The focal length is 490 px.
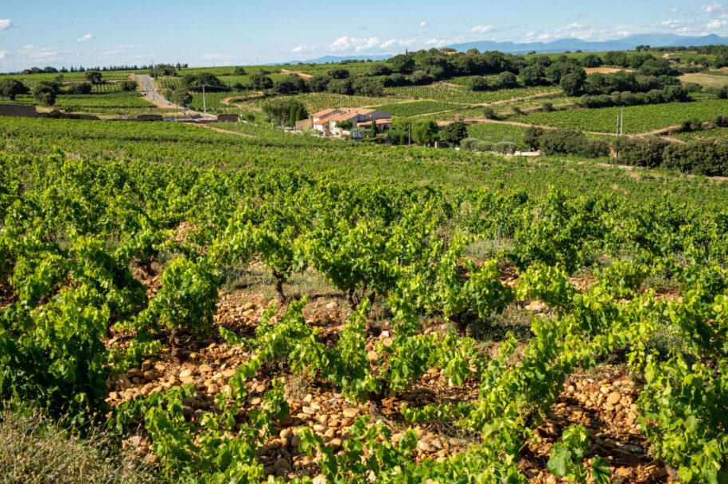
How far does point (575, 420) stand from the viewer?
6.50 meters

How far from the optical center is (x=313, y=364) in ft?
21.3

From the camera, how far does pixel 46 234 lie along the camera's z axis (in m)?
12.8

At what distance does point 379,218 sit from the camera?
15.0 metres

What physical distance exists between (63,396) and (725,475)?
271 inches

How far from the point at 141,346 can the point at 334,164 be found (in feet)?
106

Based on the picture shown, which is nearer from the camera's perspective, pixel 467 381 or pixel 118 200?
pixel 467 381

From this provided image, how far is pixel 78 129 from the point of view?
4866 centimetres

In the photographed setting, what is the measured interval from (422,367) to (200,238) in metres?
6.88

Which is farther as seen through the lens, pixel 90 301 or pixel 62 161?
pixel 62 161

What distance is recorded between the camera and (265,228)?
1129 centimetres

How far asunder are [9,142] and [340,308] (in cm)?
4055

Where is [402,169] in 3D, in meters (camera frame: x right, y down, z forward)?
(2.94, -5.59, 37.59)

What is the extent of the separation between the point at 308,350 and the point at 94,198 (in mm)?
12361

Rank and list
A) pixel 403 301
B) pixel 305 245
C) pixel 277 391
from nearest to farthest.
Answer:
pixel 277 391 → pixel 403 301 → pixel 305 245

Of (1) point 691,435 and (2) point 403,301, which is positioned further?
(2) point 403,301

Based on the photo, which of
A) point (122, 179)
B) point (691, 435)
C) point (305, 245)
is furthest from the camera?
point (122, 179)

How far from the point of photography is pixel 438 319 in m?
9.44

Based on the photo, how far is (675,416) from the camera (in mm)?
4971

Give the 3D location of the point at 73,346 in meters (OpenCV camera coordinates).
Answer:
(-3.57, 1.28, 5.95)

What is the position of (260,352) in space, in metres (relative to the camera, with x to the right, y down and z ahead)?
(-1.41, 1.51, 6.64)

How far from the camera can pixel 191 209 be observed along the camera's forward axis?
46.3 ft

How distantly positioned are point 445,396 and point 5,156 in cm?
2849
